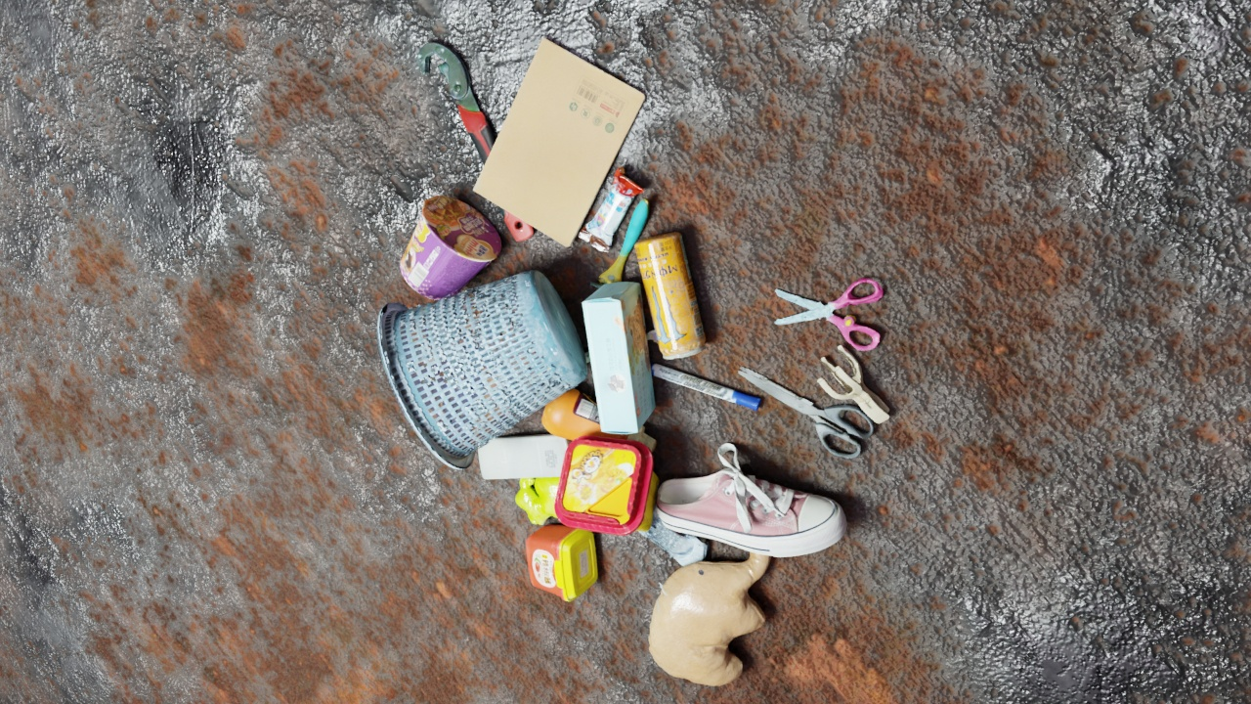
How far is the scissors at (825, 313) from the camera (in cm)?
103.9
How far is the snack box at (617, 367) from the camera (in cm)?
109.2
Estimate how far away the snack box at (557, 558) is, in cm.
122.5
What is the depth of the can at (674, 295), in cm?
108.0
